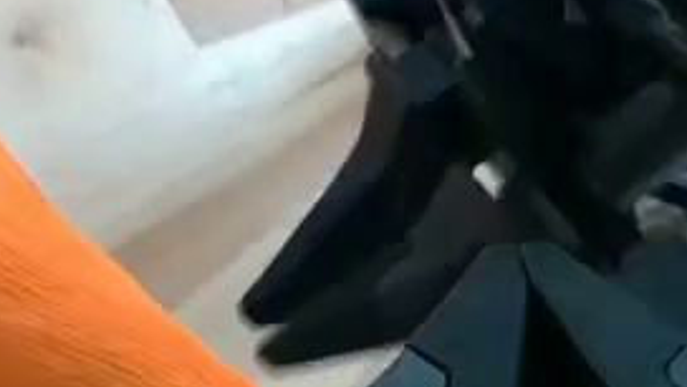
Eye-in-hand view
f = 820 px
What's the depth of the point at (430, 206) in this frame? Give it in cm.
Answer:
21.3 centimetres.
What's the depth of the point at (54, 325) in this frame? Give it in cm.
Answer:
23.7 centimetres.
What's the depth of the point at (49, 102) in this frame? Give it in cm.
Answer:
31.4 centimetres.
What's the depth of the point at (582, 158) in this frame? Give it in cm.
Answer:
18.1 centimetres.
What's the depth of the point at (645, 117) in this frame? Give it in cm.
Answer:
17.5 centimetres.
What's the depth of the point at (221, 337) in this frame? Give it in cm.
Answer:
33.5 centimetres.
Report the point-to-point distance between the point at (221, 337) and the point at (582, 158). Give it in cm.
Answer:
19.5 centimetres.
